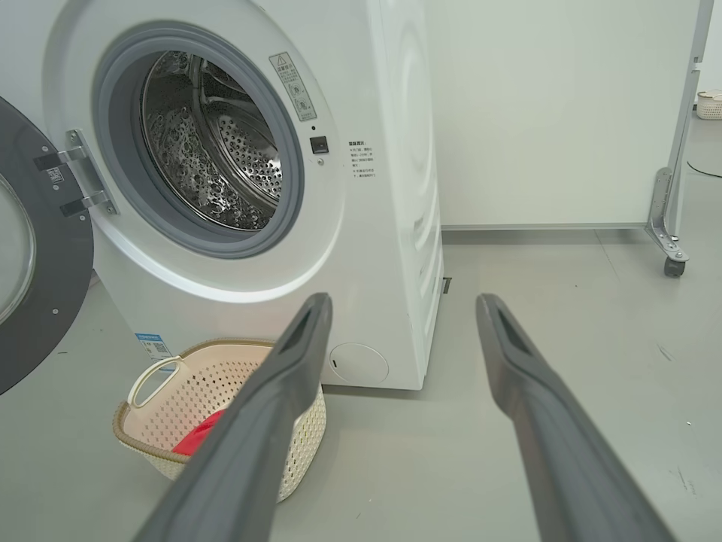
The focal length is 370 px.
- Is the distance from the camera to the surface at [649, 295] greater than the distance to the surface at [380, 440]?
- Yes
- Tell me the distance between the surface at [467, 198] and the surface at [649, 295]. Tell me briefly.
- Roughly 54.6 centimeters in a straight line.
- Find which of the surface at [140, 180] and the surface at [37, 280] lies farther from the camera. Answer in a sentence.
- The surface at [140, 180] is further.
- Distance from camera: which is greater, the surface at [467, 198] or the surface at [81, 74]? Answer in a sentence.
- It would be the surface at [467, 198].
